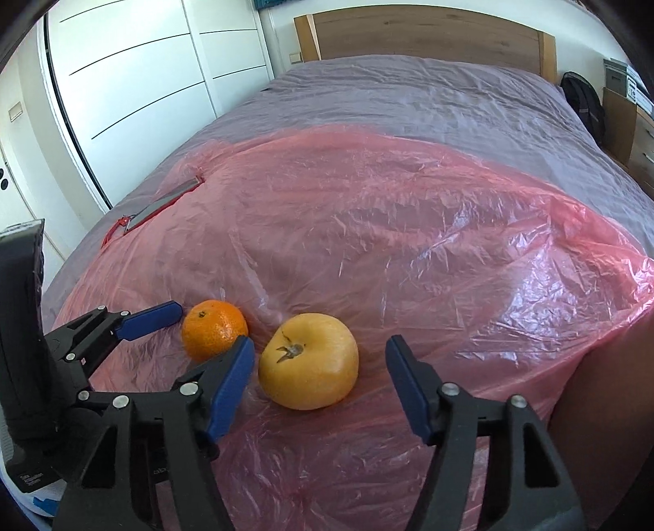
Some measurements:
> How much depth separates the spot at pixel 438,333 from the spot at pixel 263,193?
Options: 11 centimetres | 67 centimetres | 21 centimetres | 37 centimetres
11 centimetres
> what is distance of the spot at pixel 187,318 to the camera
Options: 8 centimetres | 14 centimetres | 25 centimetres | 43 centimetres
14 centimetres
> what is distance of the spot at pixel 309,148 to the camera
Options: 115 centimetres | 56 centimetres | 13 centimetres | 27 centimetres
27 centimetres
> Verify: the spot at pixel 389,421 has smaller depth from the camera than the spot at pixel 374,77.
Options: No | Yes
Yes
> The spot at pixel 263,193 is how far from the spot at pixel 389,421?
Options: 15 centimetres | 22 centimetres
22 centimetres
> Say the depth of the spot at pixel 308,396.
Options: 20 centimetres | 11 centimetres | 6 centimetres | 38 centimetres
11 centimetres
